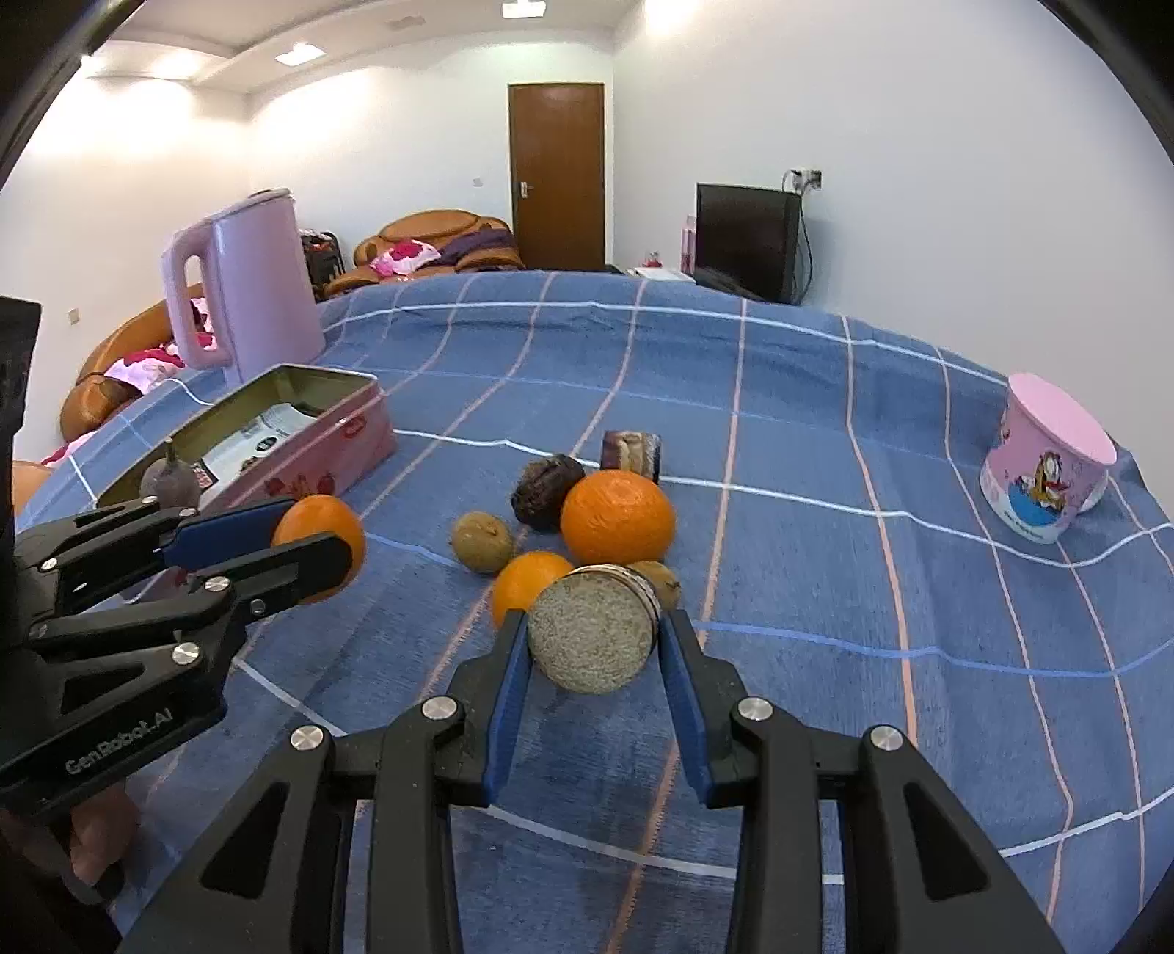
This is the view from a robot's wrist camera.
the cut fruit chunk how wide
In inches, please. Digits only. 1.3
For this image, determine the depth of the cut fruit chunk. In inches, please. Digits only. 4.3
